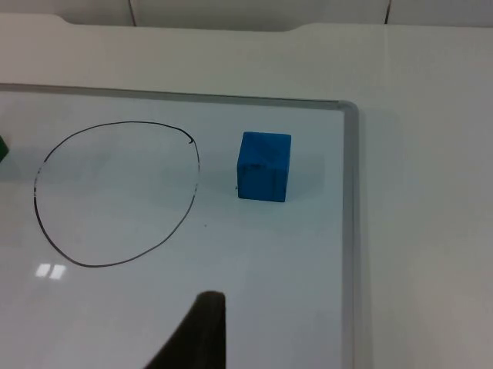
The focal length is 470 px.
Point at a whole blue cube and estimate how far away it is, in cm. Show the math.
Location: (263, 168)
Opposite edges: (260, 199), (266, 133)
Size in the image = √((266 − 260)² + (199 − 133)²) = 66 px
Physical size ≈ 6.6 cm
Depth = focal length × physical size ÷ size in the image = 470 × 6.6 ÷ 66 = 47.0 cm
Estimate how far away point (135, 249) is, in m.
0.446
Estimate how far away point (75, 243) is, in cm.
45.5
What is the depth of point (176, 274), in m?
0.426
